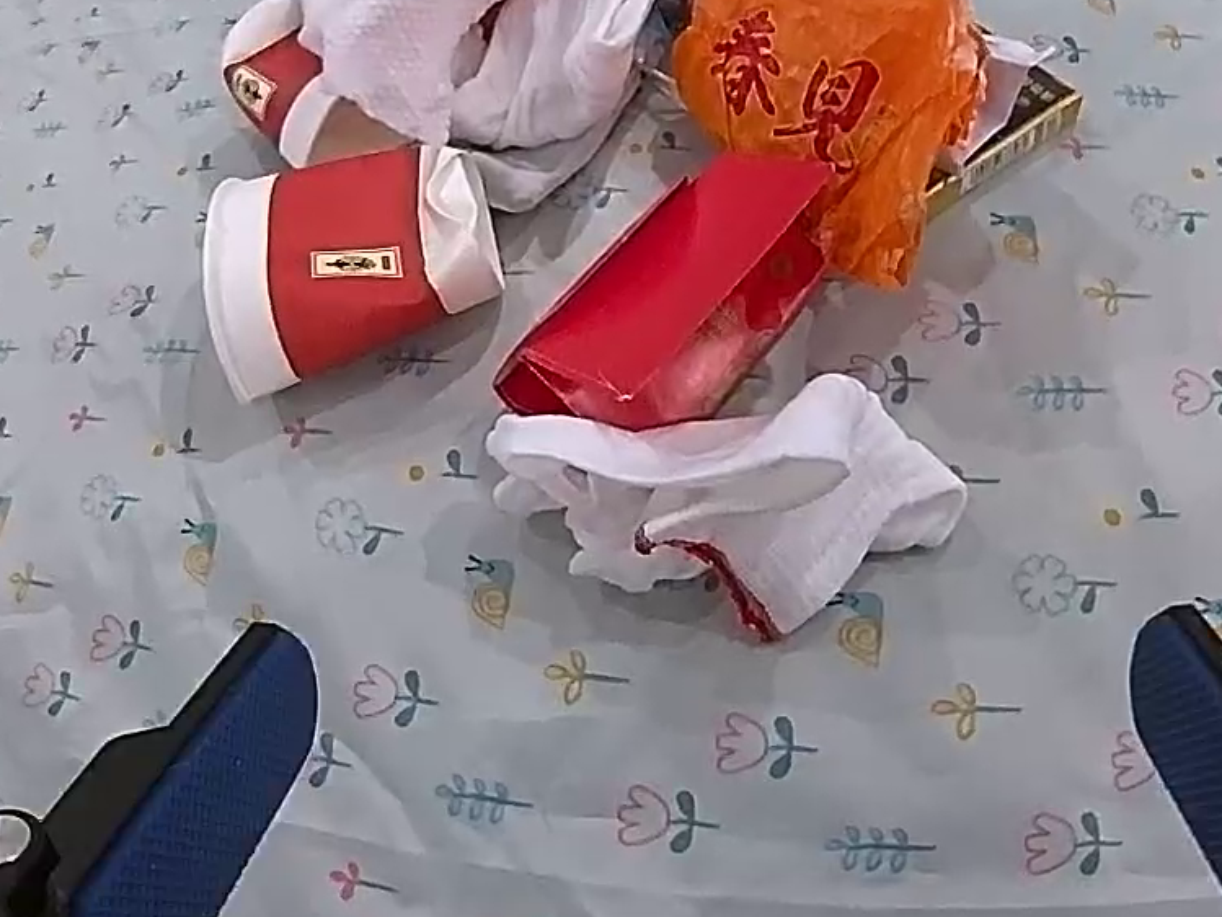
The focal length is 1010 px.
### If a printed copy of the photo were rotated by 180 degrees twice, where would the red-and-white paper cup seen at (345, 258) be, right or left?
Left

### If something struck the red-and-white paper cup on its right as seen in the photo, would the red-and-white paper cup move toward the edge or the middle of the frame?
The edge

